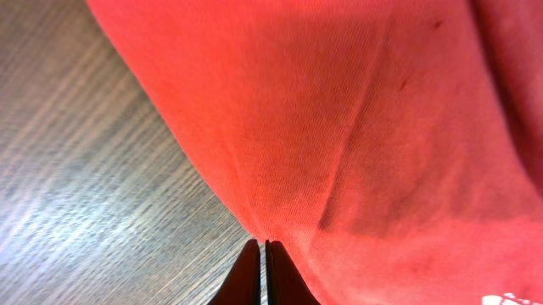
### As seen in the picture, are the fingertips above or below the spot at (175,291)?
Above

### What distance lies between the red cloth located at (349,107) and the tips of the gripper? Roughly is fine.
Roughly 7 cm

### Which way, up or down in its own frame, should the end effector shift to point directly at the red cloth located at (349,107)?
Up

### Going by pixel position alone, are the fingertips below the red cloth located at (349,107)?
Yes

